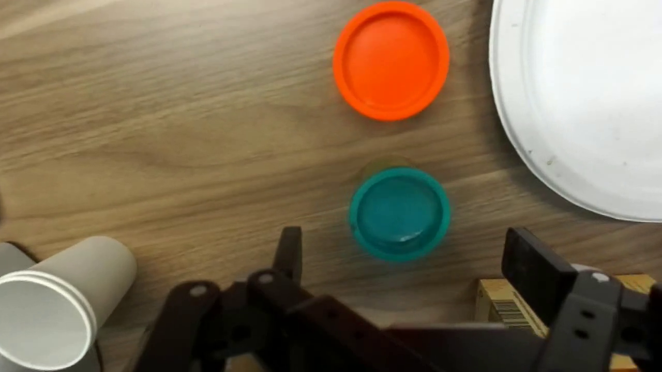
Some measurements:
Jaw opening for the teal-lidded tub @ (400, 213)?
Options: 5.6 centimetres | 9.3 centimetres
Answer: 5.6 centimetres
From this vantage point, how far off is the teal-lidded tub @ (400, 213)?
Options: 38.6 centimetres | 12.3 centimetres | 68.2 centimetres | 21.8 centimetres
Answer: 21.8 centimetres
